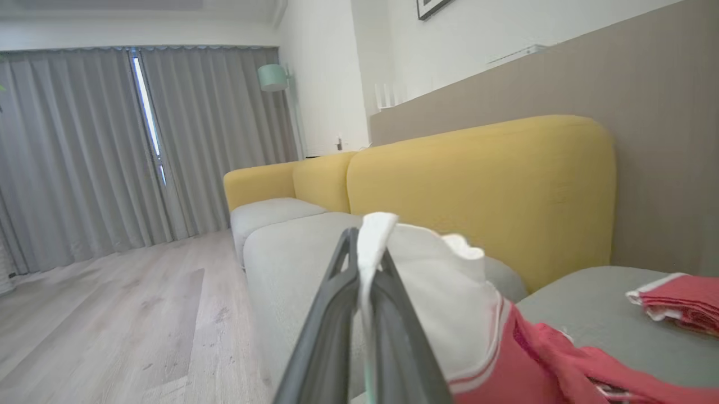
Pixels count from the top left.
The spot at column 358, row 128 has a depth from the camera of 1.917m.
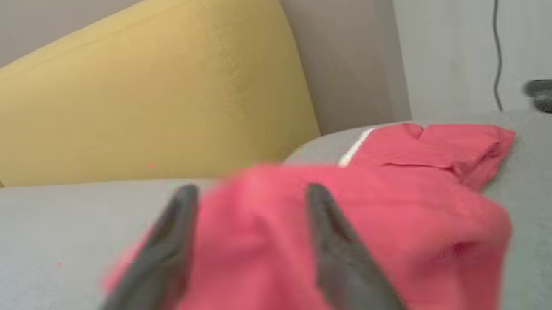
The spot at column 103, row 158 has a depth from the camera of 0.869m.
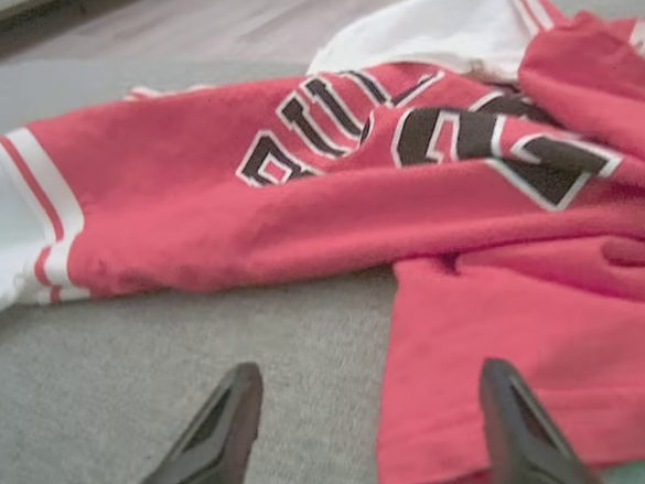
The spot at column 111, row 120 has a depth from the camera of 0.242m.
